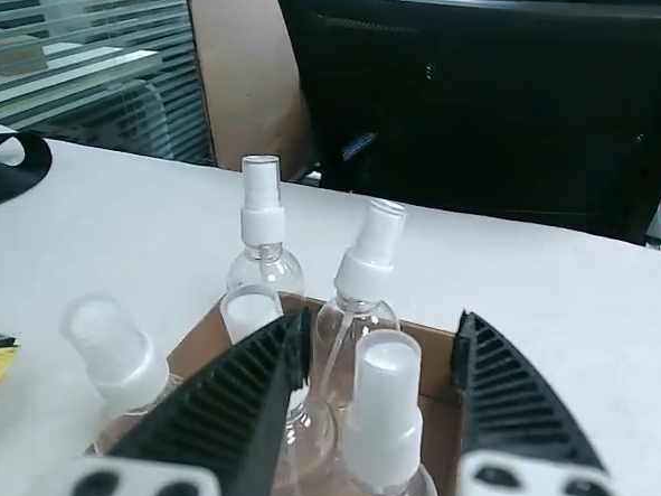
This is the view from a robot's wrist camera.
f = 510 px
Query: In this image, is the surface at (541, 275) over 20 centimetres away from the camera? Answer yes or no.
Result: yes
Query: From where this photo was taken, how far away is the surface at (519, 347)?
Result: 35.0 centimetres
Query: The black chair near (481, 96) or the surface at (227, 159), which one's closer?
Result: the black chair near (481, 96)
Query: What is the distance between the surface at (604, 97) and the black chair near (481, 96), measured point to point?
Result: 11.0 centimetres
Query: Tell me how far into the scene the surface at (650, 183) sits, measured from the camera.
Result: 51.6 centimetres
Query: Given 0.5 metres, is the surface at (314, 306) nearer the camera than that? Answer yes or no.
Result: yes
